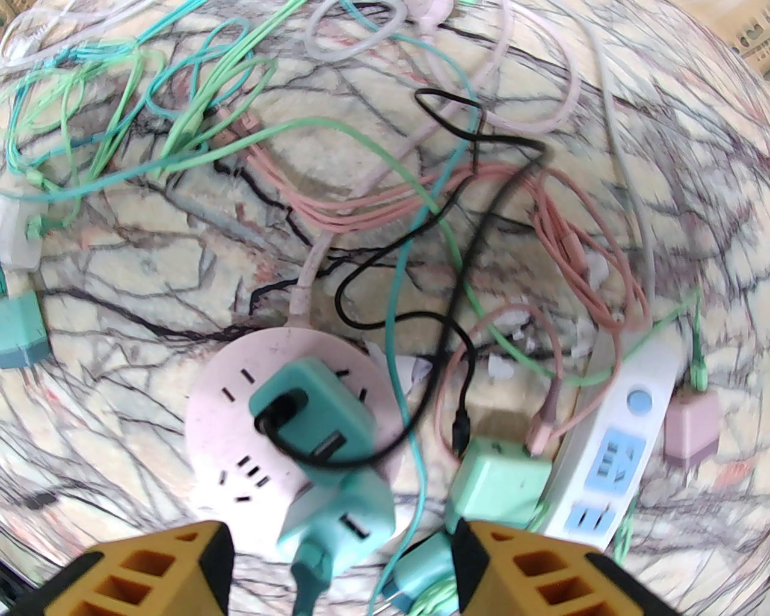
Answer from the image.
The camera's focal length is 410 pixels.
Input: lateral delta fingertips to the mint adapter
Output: right 2.6in
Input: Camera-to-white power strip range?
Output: 6.3in
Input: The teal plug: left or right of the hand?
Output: left
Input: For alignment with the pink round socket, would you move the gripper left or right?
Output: left
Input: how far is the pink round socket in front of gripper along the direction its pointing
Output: 2.9in
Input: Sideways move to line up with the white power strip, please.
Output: right 5.5in
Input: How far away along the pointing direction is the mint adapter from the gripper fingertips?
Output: 1.9in
